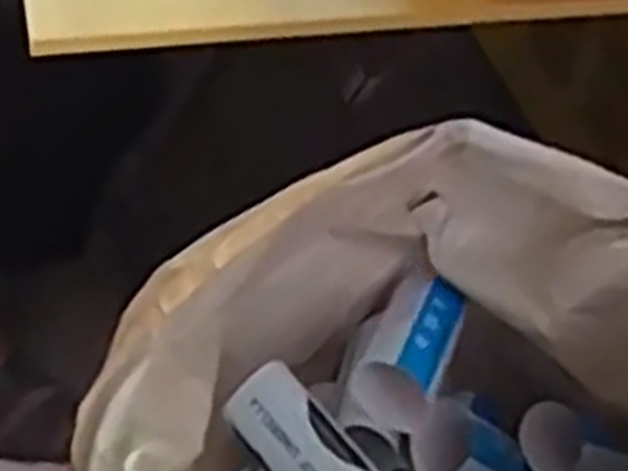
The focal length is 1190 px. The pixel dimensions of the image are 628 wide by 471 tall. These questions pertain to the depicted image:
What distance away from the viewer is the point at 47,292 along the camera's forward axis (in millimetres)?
1129

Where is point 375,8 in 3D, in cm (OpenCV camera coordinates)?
(4.4, -16.4, 86.5)

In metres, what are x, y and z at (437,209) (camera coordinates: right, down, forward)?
(0.080, -0.018, 0.800)

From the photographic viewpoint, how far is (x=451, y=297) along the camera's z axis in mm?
802

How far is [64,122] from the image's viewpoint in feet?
3.230

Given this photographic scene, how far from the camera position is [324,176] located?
0.715m

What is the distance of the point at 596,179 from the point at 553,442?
178 mm

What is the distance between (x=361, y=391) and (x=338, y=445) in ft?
0.143

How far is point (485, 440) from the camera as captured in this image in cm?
77.0

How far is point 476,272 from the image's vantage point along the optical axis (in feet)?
2.646

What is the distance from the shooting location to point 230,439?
0.771m

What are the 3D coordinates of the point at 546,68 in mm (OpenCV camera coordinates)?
(274, -198, 1449)

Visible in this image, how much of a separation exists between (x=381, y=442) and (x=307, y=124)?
1.343ft

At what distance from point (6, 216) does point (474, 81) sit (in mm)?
620

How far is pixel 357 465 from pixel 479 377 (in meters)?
0.225

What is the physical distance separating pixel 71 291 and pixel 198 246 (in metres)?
0.461

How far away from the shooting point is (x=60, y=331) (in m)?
1.155

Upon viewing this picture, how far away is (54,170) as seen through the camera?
102.7 cm
